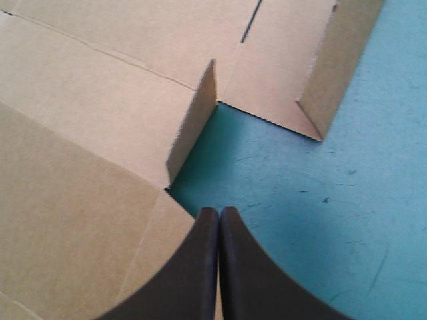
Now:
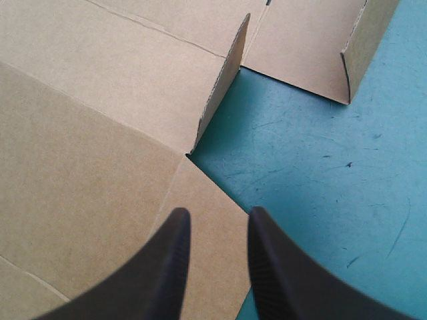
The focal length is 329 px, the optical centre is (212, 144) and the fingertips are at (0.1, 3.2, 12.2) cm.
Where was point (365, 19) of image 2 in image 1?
[320, 67]
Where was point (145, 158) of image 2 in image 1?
[126, 192]
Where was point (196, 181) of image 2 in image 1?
[175, 214]
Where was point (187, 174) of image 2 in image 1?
[165, 208]
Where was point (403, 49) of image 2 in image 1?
[375, 86]
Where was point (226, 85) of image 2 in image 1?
[200, 121]
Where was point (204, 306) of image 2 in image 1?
out of view
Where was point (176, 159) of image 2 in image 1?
[155, 193]
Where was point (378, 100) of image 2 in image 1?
[352, 136]
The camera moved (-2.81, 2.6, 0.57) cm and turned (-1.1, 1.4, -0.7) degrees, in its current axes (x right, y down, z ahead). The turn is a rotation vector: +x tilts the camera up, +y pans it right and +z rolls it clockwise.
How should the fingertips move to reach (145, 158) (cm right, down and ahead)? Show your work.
Same point in image 1: (126, 192)
Lens distortion: small
With the camera's turn undone = (126, 192) rotated by (1.1, -1.4, 0.7) degrees = (117, 185)
Disparity in x = 117 - 145 = -28 px
Pixels from centre = 117 - 212 = -95 px
Depth = (focal length * move right - pixels from centre * move ahead) / disparity = (329 * (-2.81) - (-95) * 0.57) / (-28) = (-924.49 - (-54.15)) / (-28) = -870.34 / (-28) = 31.1 cm
Right of the camera = (x - centre x) * depth / focal length = (145 - 212) * 31.1 / 329 = -6.3 cm
Down from the camera = (y - centre y) * depth / focal length = (158 - 144) * 31.1 / 329 = 1.3 cm
From the fingertips = (right, down, depth) - fingertips = (-6.3, 1.3, 31.1) - (0.1, 3.2, 12.2) = (-6.4, -1.9, 18.9) cm
If I closed now, would that point be between the fingertips? no
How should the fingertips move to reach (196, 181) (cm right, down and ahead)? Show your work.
Same point in image 1: (175, 214)
Lens distortion: small
With the camera's turn undone = (175, 214) rotated by (1.1, -1.4, 0.7) degrees = (166, 207)
Disparity in x = 166 - 196 = -30 px
Pixels from centre = 166 - 212 = -46 px
Depth = (focal length * move right - pixels from centre * move ahead) / disparity = (329 * (-2.81) - (-46) * 0.57) / (-30) = (-924.49 - (-26.22)) / (-30) = -898.27 / (-30) = 29.9 cm
Right of the camera = (x - centre x) * depth / focal length = (196 - 212) * 29.9 / 329 = -1.5 cm
Down from the camera = (y - centre y) * depth / focal length = (181 - 144) * 29.9 / 329 = 3.4 cm
From the fingertips = (right, down, depth) - fingertips = (-1.5, 3.4, 29.9) - (0.1, 3.2, 12.2) = (-1.6, 0.2, 17.7) cm
If I closed now, would that point be between the fingertips? no
